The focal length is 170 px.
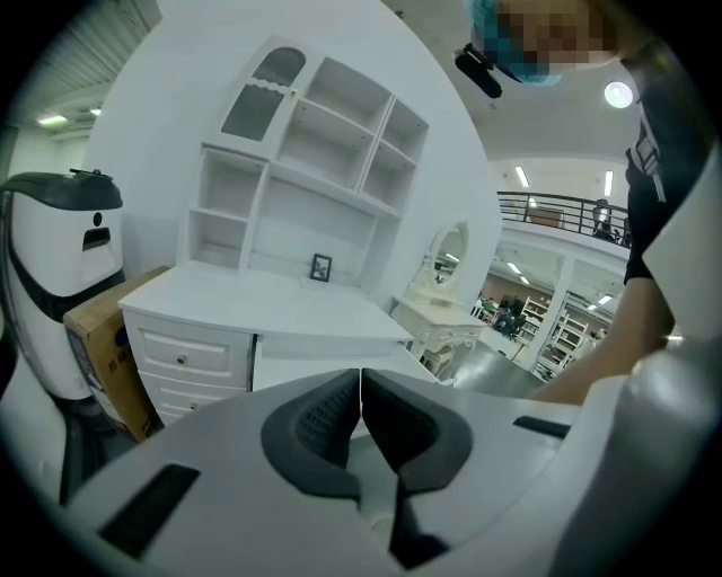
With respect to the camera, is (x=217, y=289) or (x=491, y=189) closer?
(x=217, y=289)

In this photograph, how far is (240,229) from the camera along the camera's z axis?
81.7 cm

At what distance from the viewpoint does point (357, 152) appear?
0.871 m

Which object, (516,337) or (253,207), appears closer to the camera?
(253,207)

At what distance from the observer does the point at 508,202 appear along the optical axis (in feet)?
12.229

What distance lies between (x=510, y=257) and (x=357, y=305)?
665.4 cm

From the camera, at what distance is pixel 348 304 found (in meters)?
0.877

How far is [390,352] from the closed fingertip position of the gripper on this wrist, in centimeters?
72.1

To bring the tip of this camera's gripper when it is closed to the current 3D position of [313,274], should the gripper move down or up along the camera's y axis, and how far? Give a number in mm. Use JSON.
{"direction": "up", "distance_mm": 138}

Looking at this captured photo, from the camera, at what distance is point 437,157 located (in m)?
1.188

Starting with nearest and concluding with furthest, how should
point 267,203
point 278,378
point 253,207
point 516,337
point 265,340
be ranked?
point 278,378
point 265,340
point 253,207
point 267,203
point 516,337

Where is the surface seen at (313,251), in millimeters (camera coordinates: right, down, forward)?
(-309, -229, 1053)

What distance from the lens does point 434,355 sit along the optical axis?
1.429 m

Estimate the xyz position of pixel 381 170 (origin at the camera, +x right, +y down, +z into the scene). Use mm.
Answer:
(140, -806, 1036)

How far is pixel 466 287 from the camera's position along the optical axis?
2.079m

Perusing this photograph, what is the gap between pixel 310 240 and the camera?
3.362ft

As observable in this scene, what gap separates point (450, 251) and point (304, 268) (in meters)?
1.559

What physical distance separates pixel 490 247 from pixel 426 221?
1.466 metres

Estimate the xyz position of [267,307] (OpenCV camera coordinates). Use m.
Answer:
(-0.332, 0.069, 0.561)

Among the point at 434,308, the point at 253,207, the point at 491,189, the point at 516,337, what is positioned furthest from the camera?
the point at 516,337

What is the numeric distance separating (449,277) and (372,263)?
3.863 feet

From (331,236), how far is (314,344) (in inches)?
28.72

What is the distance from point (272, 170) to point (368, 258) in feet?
2.608

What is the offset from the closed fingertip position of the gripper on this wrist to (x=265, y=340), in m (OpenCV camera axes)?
(-0.316, 0.118, 0.385)

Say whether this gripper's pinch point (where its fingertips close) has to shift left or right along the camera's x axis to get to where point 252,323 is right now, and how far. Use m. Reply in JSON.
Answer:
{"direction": "left", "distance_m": 0.322}

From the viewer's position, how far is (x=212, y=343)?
38.3 centimetres
